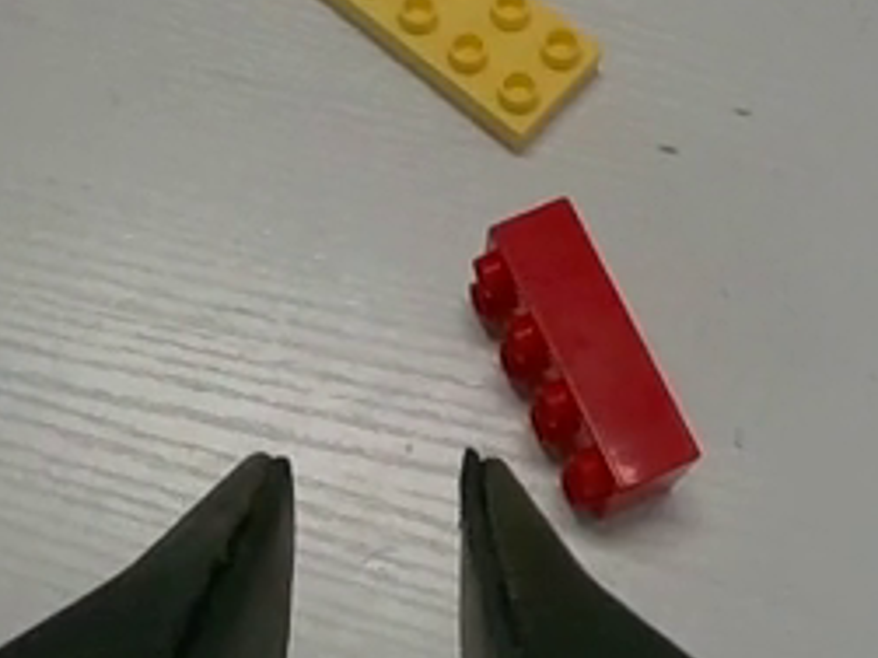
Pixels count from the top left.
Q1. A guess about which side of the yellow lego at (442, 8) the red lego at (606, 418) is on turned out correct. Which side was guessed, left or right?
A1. right

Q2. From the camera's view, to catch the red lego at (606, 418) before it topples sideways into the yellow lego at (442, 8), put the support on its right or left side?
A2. left

